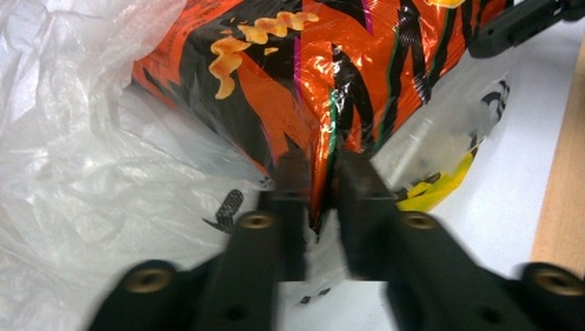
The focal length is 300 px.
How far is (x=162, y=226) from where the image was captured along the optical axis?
0.172 meters

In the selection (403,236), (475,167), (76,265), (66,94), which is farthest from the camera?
(66,94)

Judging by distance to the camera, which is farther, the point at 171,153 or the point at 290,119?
the point at 171,153

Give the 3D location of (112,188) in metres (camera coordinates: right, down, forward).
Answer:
(-0.111, 0.014, 0.184)

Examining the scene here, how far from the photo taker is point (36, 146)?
7.83 inches

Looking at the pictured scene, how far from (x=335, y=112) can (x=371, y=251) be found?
46 millimetres

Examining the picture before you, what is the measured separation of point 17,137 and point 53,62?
75 millimetres

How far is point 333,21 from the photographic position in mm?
114

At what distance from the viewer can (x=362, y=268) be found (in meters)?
0.082

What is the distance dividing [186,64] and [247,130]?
5.0 cm

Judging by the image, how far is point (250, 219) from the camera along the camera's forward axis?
0.074 m

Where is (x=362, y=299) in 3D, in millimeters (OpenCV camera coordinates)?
(36, 69, 153)

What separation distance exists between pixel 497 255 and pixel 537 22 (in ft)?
0.420

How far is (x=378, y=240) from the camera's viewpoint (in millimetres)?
78

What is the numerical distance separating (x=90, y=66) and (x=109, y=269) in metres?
0.168

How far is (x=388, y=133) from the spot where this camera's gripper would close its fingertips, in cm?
4.5

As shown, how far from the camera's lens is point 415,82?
13.3 cm

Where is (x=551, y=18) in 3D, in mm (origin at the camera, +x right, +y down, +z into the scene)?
(137, -78, 158)

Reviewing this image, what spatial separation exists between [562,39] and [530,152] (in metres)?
0.144

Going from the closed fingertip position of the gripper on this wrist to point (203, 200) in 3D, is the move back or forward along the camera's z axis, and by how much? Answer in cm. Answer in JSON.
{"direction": "forward", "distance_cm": 6.7}

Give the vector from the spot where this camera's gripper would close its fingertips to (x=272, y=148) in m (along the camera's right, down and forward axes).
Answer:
(-0.018, -0.015, 0.007)

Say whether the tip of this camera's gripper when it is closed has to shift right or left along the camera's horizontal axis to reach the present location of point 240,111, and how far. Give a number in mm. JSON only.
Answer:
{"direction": "left", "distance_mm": 31}

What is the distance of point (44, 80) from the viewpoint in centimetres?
23.1

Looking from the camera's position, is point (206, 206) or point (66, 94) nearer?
point (206, 206)

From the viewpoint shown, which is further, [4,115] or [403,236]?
[4,115]

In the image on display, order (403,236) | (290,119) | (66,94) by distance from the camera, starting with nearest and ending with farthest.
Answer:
(403,236) < (290,119) < (66,94)

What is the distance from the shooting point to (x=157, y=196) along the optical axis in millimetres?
182
